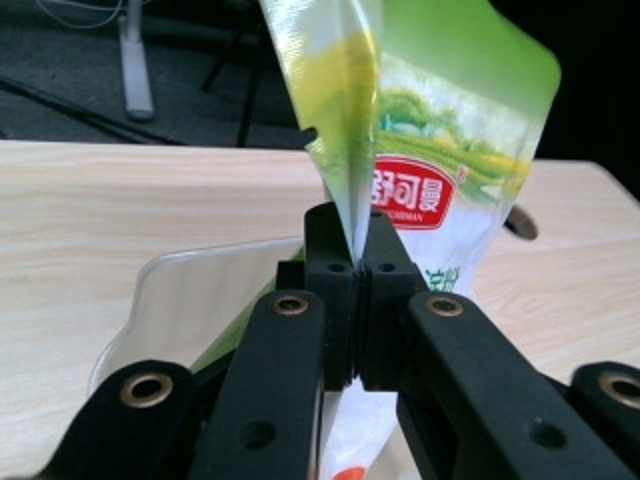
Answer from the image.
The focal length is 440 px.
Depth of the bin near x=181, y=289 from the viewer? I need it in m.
0.156 m
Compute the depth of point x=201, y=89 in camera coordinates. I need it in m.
1.390 m
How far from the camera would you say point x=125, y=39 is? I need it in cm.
134.6 cm
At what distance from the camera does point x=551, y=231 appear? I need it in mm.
421 mm
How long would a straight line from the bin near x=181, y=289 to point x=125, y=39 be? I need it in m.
1.468 m
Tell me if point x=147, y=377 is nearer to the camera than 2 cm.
No
